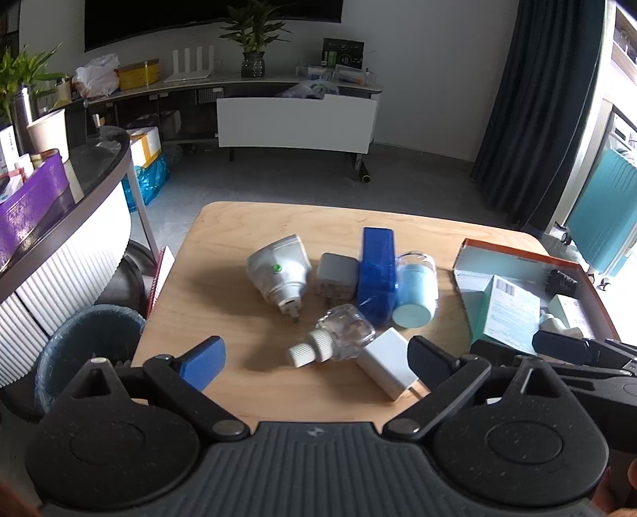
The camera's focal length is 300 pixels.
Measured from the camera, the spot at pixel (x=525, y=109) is ninety-four centimetres away.
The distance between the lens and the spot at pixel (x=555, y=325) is twenty-four centimetres.
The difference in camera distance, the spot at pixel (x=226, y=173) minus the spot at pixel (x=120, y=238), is seventy-six centimetres.
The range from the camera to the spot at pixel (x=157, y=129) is one hundred one centimetres.
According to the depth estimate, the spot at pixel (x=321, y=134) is one hundred five centimetres from the camera.
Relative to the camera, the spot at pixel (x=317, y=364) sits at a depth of twenty-five centimetres.
